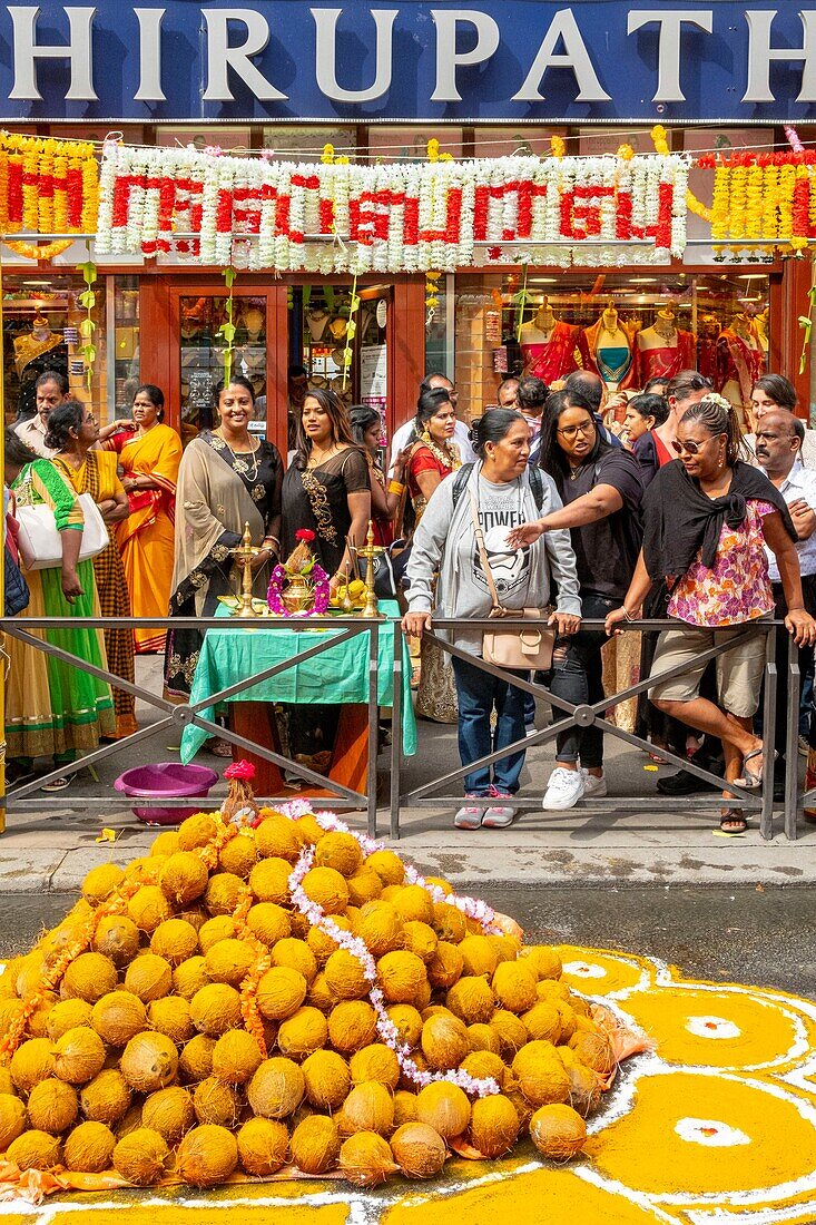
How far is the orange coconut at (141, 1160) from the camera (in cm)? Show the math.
Opposite edges: (141, 1127), (141, 1185)
Actual span ≈ 14.2 cm
Span in pixels = 1185 − 1127 = 58 px
Focal length ≈ 1500 px
Distance = focal length × actual span / span in pixels = 1500 × 14.2 / 58 = 367.2 cm
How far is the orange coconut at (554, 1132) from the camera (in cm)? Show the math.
Opposite edges: (557, 1103), (557, 1162)
Actual span ≈ 14.8 cm
Span in pixels = 1162 − 1103 = 59 px
Distance = focal length × actual span / span in pixels = 1500 × 14.8 / 59 = 376.3 cm
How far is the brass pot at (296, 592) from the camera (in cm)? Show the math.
Opposite edges: (298, 574), (298, 615)
Actual span ≈ 19.9 cm
Span in pixels = 615 − 574 = 41 px
Distance = focal length × actual span / span in pixels = 1500 × 19.9 / 41 = 728.0 cm
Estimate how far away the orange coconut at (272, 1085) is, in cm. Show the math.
Opposite edges: (276, 1056), (276, 1121)
Actual span ≈ 15.8 cm
Span in pixels = 1121 − 1056 = 65 px
Distance = focal length × actual span / span in pixels = 1500 × 15.8 / 65 = 364.6 cm
